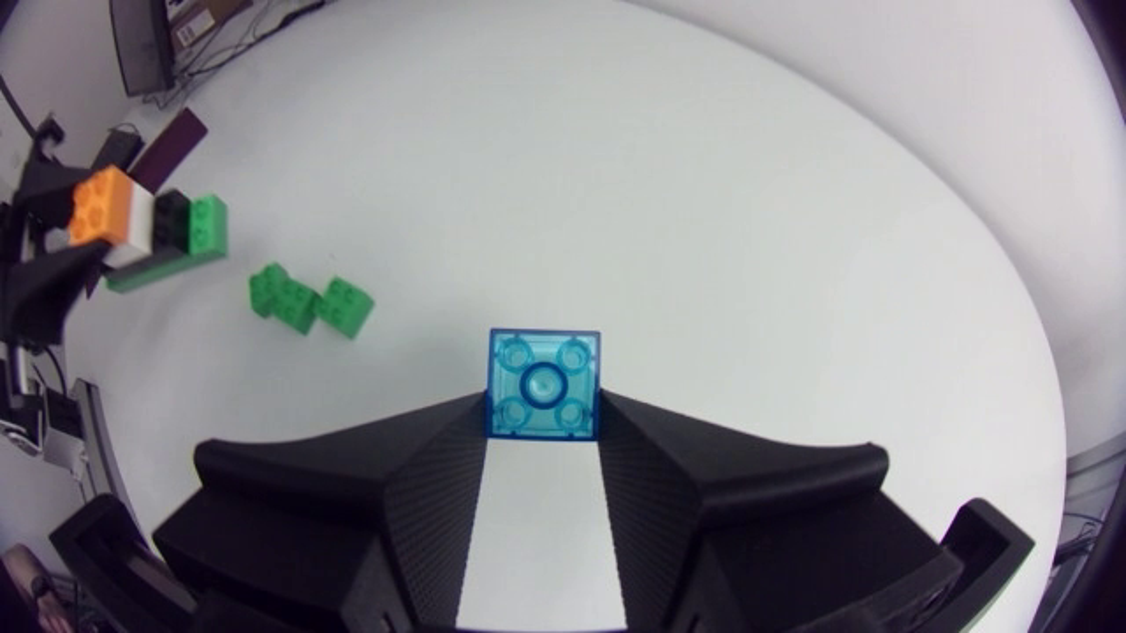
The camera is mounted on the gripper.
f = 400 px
Moving leftward in the image from the translucent blue brick at x=541, y=407, is the gripper heading toward or away from the green brick at x=345, y=305? toward
For a loop over y counting down from height-1 in top-left-origin pixel coordinates, which is reached first, the green brick at x=345, y=305 or the translucent blue brick at x=541, y=407? the translucent blue brick
From the viewpoint of someone standing in front of the camera but facing toward the lens, on which side, left or right, does the green brick at x=345, y=305 sit relative to the translucent blue brick at x=541, y=407? right
Which statement about distance from the camera is false: the translucent blue brick at x=541, y=407 is nearer or the green brick at x=345, y=305 is nearer? the green brick is nearer
